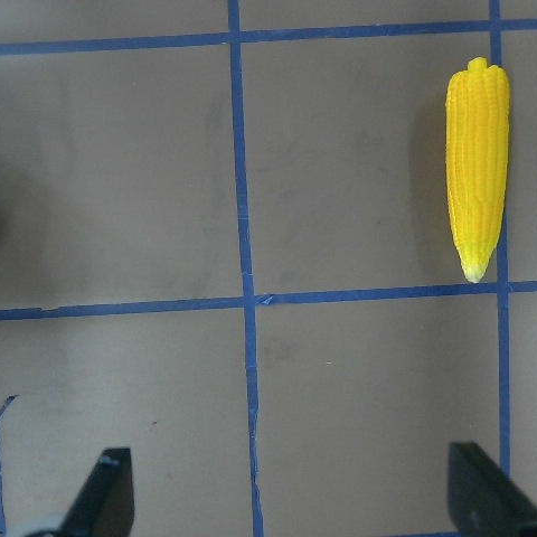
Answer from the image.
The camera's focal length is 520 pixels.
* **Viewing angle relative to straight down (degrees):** 5
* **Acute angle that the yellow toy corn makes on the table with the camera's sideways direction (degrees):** 89
